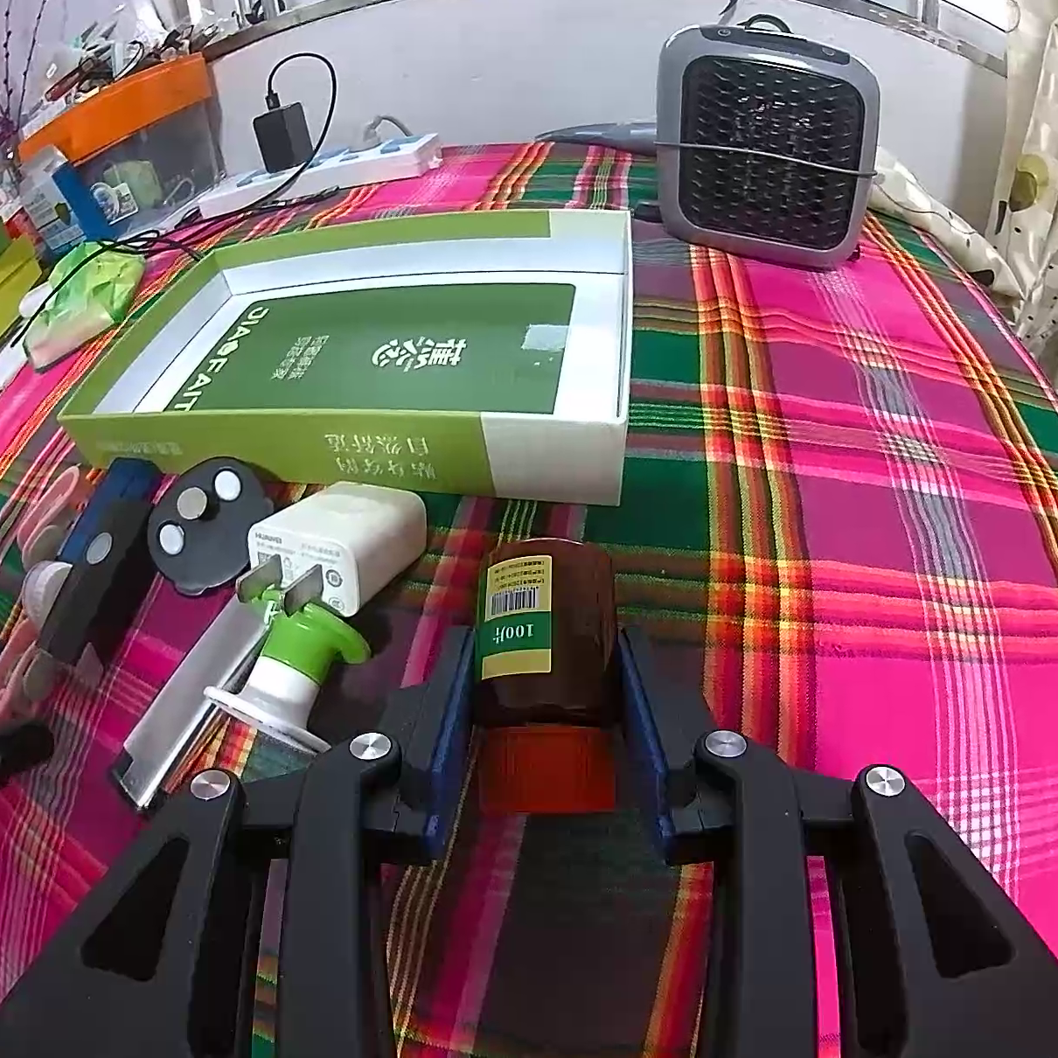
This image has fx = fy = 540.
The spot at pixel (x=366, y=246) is 2.3cm above the table.
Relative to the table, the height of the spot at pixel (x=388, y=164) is 1.6cm.
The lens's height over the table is 12.7cm.
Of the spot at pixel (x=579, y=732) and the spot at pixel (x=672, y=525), the spot at pixel (x=672, y=525) is lower.
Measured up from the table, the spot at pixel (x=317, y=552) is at 3.4cm.
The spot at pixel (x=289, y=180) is 2.0cm above the table.
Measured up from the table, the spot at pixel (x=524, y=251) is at 1.5cm.
